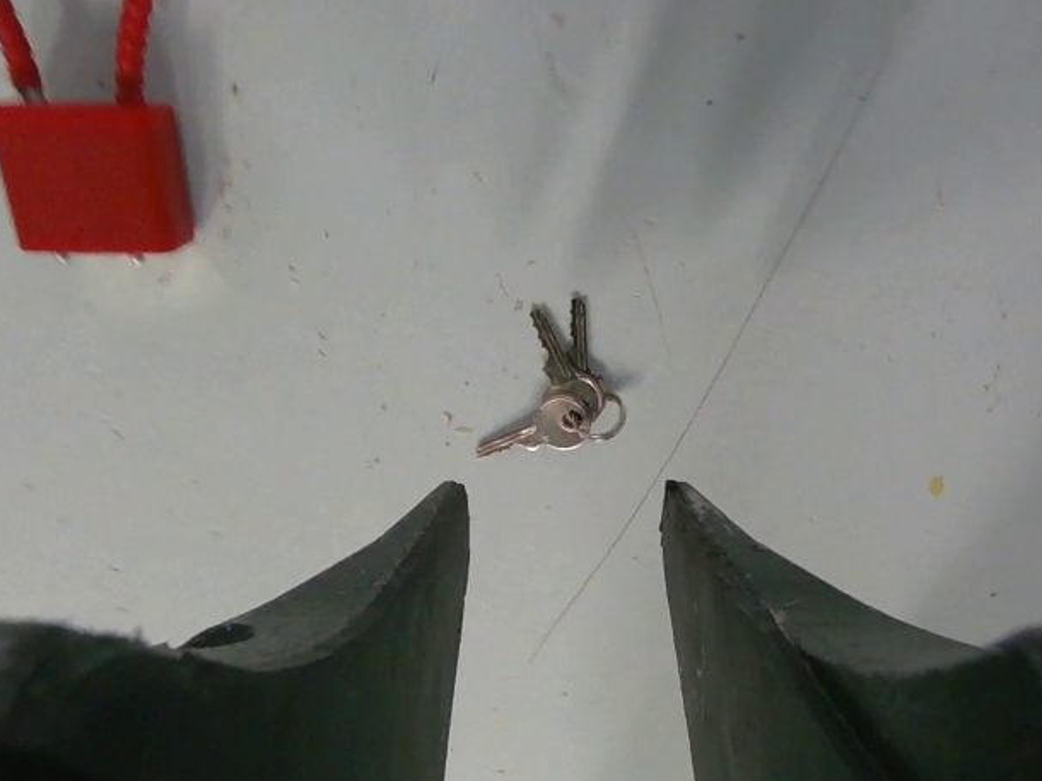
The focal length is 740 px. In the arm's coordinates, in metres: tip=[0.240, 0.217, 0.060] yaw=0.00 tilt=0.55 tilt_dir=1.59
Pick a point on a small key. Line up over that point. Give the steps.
Small key: pixel (559, 424)
Spot straight below the gripper: (569, 415)
Error right in the image ~ -0.003 m
Error up in the image ~ -0.003 m
Image right, in the arm's axes = (cos(yaw), sin(yaw)) = (cos(0.00), sin(0.00)) = (1.000, 0.000)
Image up, in the arm's axes = (-sin(yaw), cos(yaw)) = (0.000, 1.000)
Move = error right * image right + error up * image up = -0.003 * (1.000, 0.000) + (-0.003) * (0.000, 1.000) = (-0.003, -0.003) m
New position = tip + move = (0.240, 0.217) + (-0.003, -0.003) = (0.237, 0.214) m
Distance to move = sqrt((-0.003)**2 + (-0.003)**2) = 0.004 m
Already lined up (within 0.02 m)? 0.004 < 0.02, so yes
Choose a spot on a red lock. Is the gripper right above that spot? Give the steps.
Red lock: pixel (91, 158)
Spot straight below the gripper: (569, 415)
Error right in the image ~ -0.099 m
Error up in the image ~ 0.065 m
Image right, in the arm's axes = (cos(yaw), sin(yaw)) = (cos(0.00), sin(0.00)) = (1.000, 0.000)
Image up, in the arm's axes = (-sin(yaw), cos(yaw)) = (0.000, 1.000)
Move = error right * image right + error up * image up = -0.099 * (1.000, 0.000) + 0.065 * (0.000, 1.000) = (-0.099, 0.065) m
New position = tip + move = (0.240, 0.217) + (-0.099, 0.065) = (0.141, 0.282) m
Distance to move = sqrt((-0.099)**2 + 0.065**2) = 0.118 m
Lined up (within 0.02 m)? 0.118 >= 0.02, so no
